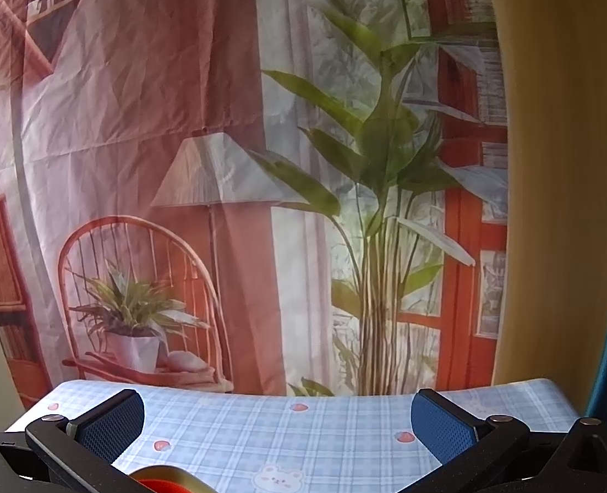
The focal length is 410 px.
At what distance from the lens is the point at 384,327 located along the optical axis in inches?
28.33

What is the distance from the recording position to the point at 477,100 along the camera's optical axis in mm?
598

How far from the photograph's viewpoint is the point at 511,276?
64.7cm

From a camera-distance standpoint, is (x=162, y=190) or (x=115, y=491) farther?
(x=162, y=190)

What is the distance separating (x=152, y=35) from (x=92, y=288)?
0.551 metres

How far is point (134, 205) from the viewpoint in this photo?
758mm

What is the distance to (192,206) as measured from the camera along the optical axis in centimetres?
73.5

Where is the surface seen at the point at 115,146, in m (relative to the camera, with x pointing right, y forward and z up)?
(-0.364, 0.739, 0.206)

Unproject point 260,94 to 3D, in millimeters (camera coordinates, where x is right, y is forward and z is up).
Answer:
(-69, 665, 259)

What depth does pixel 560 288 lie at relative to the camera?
656mm

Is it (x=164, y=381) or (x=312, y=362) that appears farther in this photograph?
(x=164, y=381)

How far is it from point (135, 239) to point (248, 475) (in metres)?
0.506

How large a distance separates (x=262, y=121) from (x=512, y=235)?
1.511ft

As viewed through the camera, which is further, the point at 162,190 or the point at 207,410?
the point at 162,190

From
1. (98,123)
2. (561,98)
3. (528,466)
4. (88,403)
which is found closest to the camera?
(528,466)

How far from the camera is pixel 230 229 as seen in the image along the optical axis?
0.733 m

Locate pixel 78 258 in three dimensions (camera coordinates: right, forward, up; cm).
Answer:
(-49.5, 81.7, -1.7)

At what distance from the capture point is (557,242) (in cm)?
63.8

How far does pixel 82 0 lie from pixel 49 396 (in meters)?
0.845

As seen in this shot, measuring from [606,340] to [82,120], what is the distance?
3.772 feet

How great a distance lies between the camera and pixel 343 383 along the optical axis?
2.520 ft

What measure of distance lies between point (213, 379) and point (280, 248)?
0.331 meters

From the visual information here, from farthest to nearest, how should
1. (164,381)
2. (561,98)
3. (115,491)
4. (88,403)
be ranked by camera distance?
(164,381) > (88,403) > (561,98) > (115,491)
